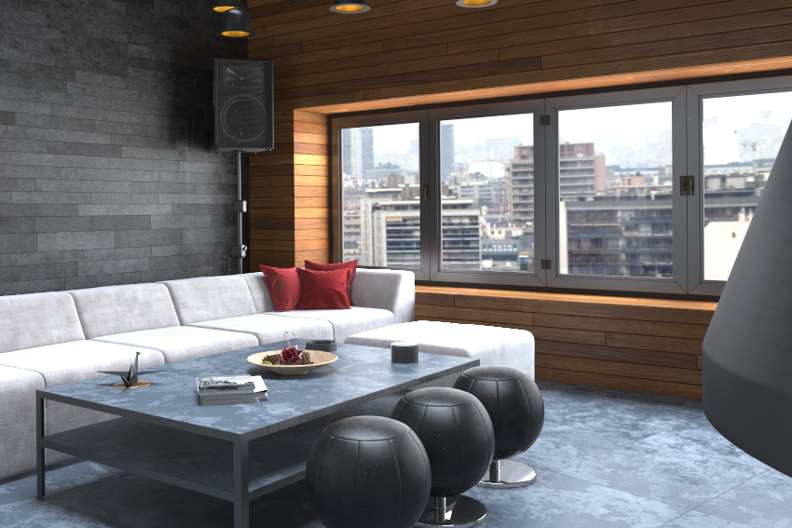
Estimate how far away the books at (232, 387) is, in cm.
316.1
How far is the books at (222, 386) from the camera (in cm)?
312.5
